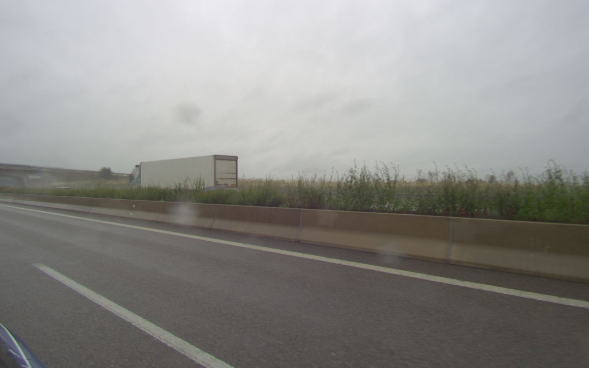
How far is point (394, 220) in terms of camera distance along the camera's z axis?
6.95 metres

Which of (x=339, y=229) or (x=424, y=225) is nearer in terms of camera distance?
(x=424, y=225)

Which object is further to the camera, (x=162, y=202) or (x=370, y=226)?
(x=162, y=202)

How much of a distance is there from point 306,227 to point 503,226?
4.10m

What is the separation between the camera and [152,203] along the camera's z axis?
43.5 feet

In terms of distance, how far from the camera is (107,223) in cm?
1305

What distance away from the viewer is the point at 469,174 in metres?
7.32

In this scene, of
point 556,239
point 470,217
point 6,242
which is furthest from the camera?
point 6,242

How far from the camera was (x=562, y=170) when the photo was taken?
5946 millimetres

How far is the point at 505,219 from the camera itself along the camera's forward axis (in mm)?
6464

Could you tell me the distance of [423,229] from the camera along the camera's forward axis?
654 centimetres

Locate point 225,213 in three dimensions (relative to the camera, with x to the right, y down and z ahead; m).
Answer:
(-2.13, 0.89, 10.29)

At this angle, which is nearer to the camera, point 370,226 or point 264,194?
point 370,226

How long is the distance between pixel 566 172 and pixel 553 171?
7.5 inches

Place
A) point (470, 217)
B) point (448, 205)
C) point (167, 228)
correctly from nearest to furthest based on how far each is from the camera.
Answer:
point (470, 217)
point (448, 205)
point (167, 228)

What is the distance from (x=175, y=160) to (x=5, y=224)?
63.7 ft

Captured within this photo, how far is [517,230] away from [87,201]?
63.0 ft

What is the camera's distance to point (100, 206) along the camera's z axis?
16497 mm

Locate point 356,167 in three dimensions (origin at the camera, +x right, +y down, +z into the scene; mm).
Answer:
(1546, -412, 8475)

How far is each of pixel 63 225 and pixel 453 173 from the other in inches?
537

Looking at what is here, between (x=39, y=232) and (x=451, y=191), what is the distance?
39.9 ft

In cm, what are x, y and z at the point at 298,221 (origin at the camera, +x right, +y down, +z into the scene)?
(10, 94, 857)

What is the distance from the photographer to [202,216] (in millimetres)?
11019
